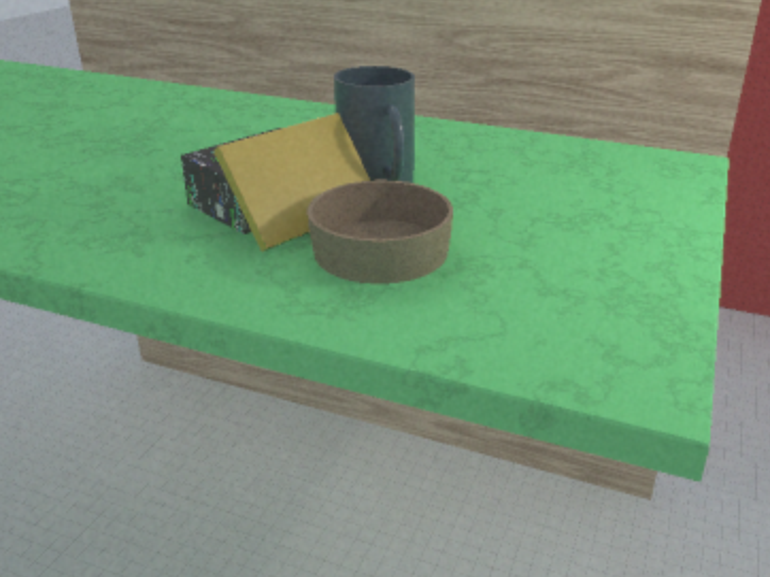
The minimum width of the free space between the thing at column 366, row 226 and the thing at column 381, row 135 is 2 cm.
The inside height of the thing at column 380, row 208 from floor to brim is 4 cm.
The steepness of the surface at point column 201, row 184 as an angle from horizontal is 90 deg.
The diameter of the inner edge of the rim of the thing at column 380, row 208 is 11 cm.
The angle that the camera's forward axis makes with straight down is 59 deg.
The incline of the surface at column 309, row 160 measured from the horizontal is 53 deg.
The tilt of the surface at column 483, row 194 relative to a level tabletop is 0 deg.
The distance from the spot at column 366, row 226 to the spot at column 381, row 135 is 9 cm.
